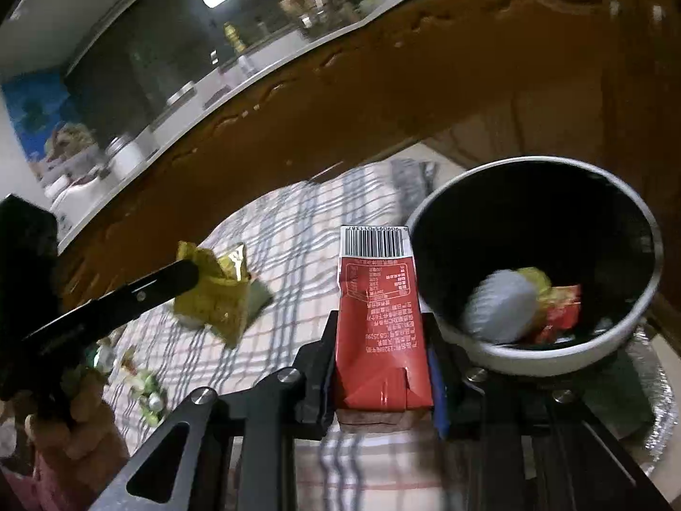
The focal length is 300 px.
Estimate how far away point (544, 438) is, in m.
0.056
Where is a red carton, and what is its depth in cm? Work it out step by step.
Position in the image: (378, 322)
Endpoints: (337, 321), (420, 315)
Size in pixels = √((420 − 337)² + (321 − 315)²) = 83 px
Real size ≈ 3.0 cm
Distance = focal length × real size ÷ size in pixels = 300 × 3.0 ÷ 83 = 10.8 cm
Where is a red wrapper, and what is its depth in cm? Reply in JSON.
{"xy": [562, 312], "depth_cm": 26.3}
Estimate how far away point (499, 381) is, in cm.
7.5
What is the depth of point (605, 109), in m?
0.344
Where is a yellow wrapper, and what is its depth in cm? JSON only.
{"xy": [216, 298], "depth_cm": 15.9}
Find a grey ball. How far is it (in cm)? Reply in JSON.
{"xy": [502, 308], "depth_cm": 25.7}
